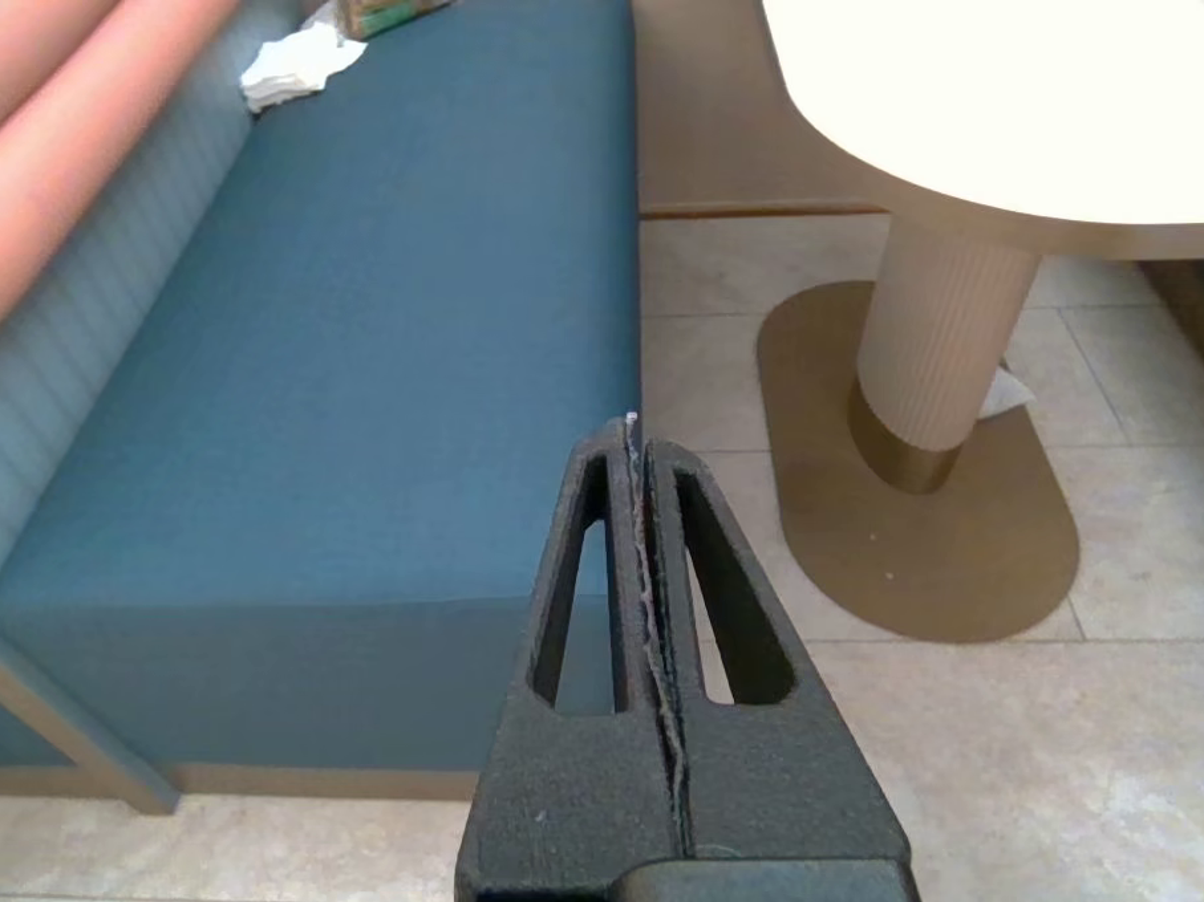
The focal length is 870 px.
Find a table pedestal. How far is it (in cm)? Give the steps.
Pixel: (924, 508)
Edge pixels: (889, 240), (944, 641)
Apparent size = sqrt((944 - 889)^2 + (641 - 240)^2) = 405 px
True size ≈ 48.6 cm
Distance from the camera = focal length * true size / apparent size = 870 * 48.6 / 405 = 104.4 cm
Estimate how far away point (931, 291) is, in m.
0.97
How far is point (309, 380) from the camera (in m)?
0.77
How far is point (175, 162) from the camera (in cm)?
93.2
